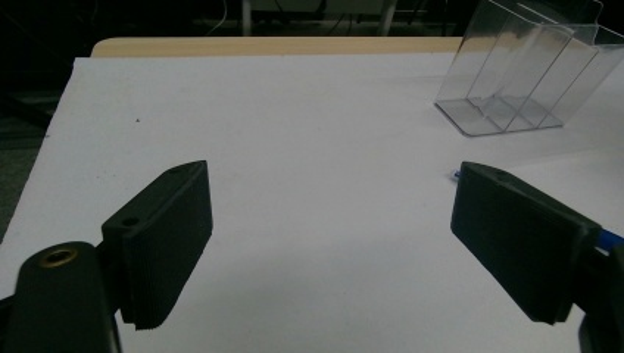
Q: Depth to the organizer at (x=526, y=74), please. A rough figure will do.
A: 0.25 meters.
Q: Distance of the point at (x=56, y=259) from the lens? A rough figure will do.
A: 0.06 meters.
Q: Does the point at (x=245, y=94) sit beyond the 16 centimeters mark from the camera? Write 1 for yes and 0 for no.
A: 1
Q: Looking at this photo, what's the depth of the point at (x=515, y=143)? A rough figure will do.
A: 0.30 meters.
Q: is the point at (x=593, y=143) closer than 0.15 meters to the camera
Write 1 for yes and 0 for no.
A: 0
